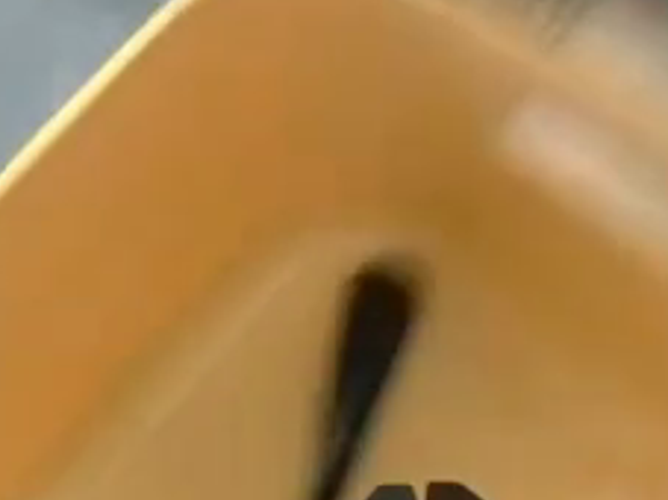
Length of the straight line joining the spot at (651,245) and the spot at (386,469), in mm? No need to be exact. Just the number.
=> 76
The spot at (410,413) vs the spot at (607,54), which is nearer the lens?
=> spot at (410,413)
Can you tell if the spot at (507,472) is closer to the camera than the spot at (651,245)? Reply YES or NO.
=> NO
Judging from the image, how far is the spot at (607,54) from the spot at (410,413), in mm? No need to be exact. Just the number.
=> 107
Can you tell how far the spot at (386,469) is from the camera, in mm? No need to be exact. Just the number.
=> 205
